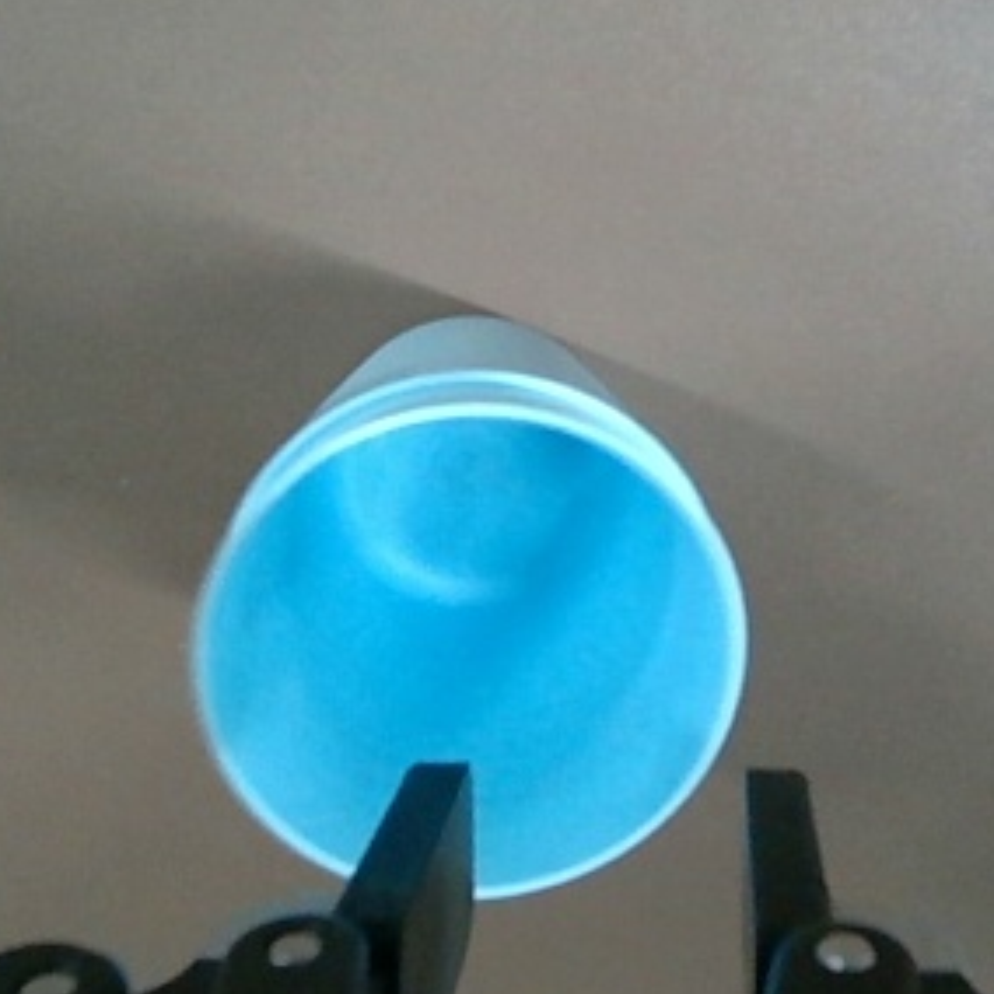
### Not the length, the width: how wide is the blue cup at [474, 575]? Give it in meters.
0.079 meters

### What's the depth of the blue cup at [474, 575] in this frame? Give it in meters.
0.284 meters

